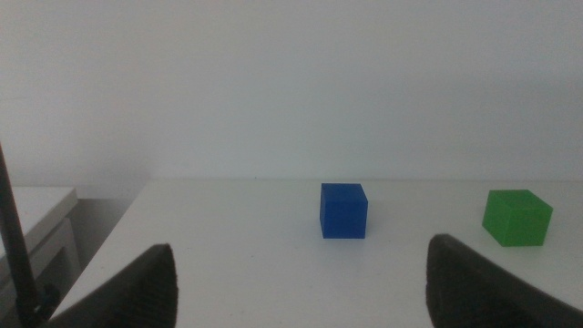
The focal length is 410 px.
How wide does the blue cube at pixel <343, 211> measure?
A) 0.14 m
B) 0.09 m
C) 0.06 m
Answer: C
Guess how far the blue cube at pixel <343, 211> is from the lens.
A) 0.23 m
B) 0.49 m
Answer: B
Looking at this photo, what's the depth of the green cube at pixel <516, 219>?
A) 0.47 m
B) 0.23 m
C) 0.96 m
Answer: A
